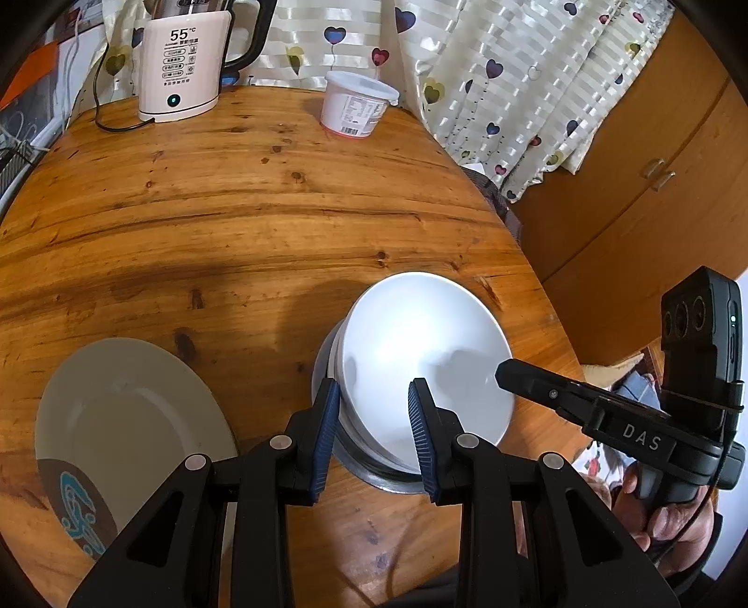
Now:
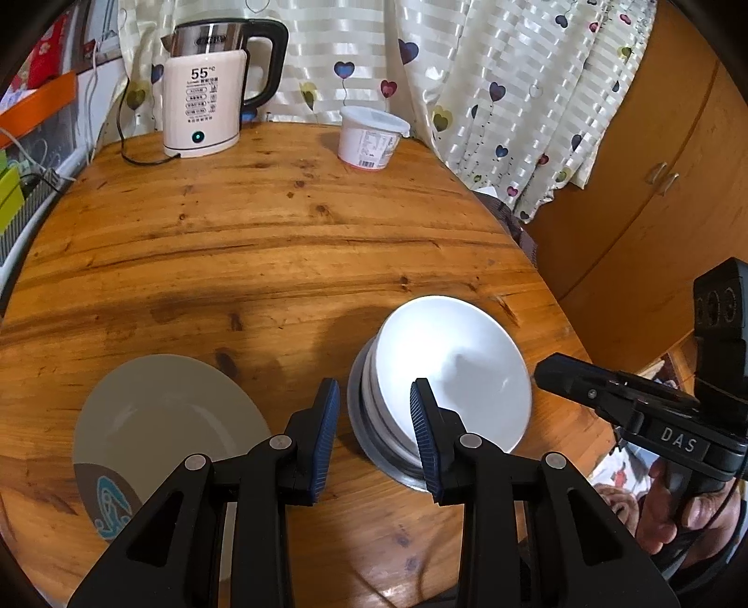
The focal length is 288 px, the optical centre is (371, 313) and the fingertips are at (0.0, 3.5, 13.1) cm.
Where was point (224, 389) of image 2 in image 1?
[179, 378]
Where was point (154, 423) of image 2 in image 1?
[111, 414]
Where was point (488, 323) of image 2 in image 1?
[472, 310]
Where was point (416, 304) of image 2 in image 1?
[394, 281]
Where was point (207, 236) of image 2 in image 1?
[173, 205]
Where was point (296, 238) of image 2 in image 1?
[267, 206]
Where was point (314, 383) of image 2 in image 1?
[278, 369]
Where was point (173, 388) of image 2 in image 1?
[128, 376]
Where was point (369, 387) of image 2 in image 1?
[334, 374]
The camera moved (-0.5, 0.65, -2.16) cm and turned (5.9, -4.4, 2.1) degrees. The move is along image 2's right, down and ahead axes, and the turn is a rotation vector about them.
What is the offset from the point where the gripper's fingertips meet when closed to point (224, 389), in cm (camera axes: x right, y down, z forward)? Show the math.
In image 1: (179, 378)
Lens distortion: too large to triangulate
Depth by eye ~ 15.9 cm
Right of the camera ~ -9.2 cm
Down from the camera ~ 4.8 cm
Offset = (right, down, depth) - fingertips = (-9.2, 4.8, 15.9) - (0.0, 3.5, 13.1) = (-9.2, 1.3, 2.8) cm
Between the fingers? no
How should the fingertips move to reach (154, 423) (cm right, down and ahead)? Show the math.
In image 1: (111, 414)
Lens distortion: too large to triangulate
Depth by eye ~ 13.8 cm
Right of the camera ~ -14.3 cm
Down from the camera ~ 7.2 cm
Offset = (right, down, depth) - fingertips = (-14.3, 7.2, 13.8) - (0.0, 3.5, 13.1) = (-14.3, 3.7, 0.7) cm
Between the fingers? no
